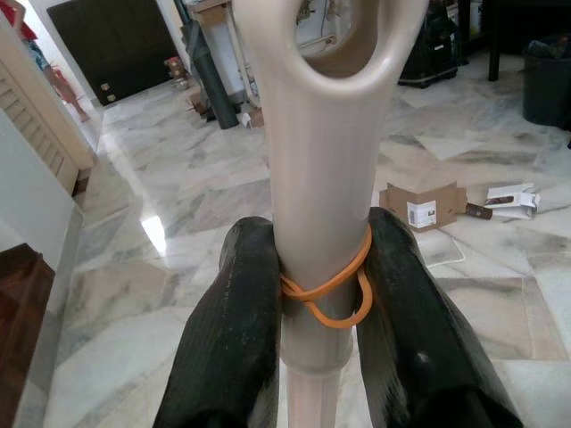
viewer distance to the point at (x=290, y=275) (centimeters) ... 7.8
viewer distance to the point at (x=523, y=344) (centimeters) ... 82.6
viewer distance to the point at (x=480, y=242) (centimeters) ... 107.1
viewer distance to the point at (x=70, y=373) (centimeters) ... 107.4
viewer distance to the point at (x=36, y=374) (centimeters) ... 102.5
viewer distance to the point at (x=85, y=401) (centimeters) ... 98.6
